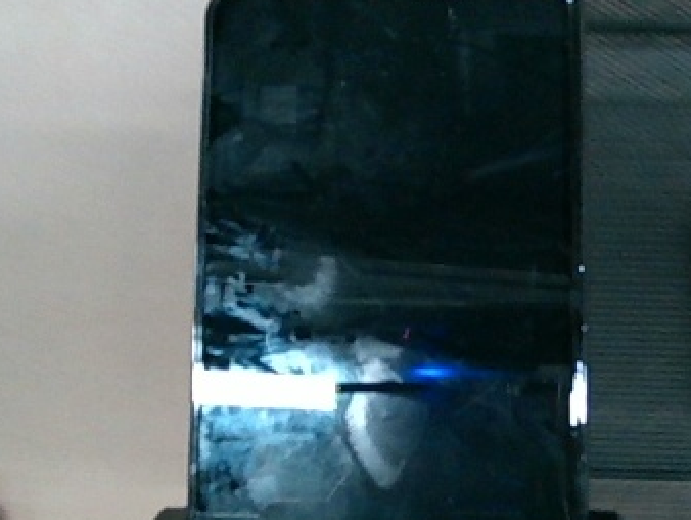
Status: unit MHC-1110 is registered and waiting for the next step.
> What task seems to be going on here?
Possibly holding or inspecting a phone-like device
> Find the depth of the slab phone located at (391,275). In mm, please.
142 mm
> From where this photo was taken, how far away is pixel (428,396)? In mm, please.
139 mm
> what is distance of pixel (277,359) to the camera
In mm, please.
144 mm
> Let me know how far beyond pixel (209,498) pixel (131,211) sits along the viewing direction. In mm, please.
281 mm
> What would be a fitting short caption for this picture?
Smudged dark screen up close
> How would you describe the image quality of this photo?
Grainy and soft, with strong glare
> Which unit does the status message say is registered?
The registered unit is MHC-1110.
